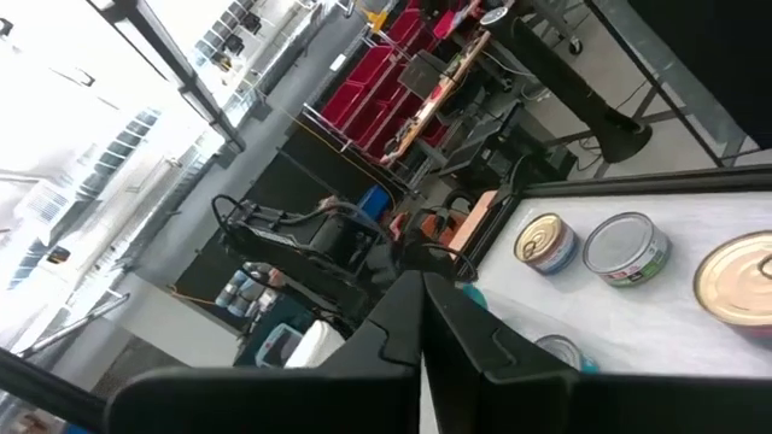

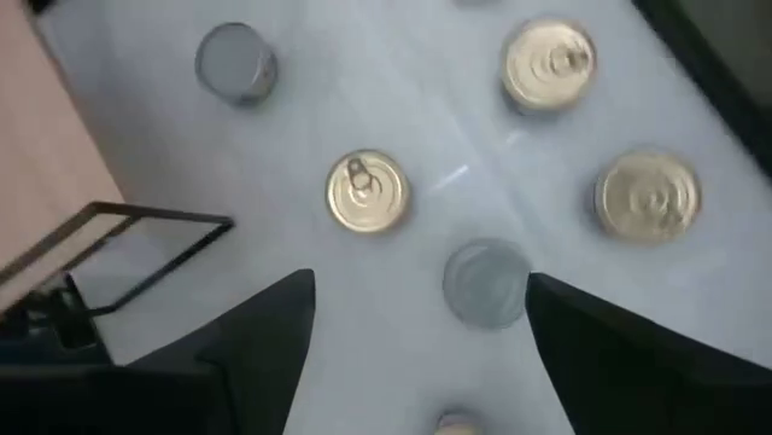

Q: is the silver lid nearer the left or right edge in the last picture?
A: Right
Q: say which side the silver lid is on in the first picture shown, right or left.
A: Right
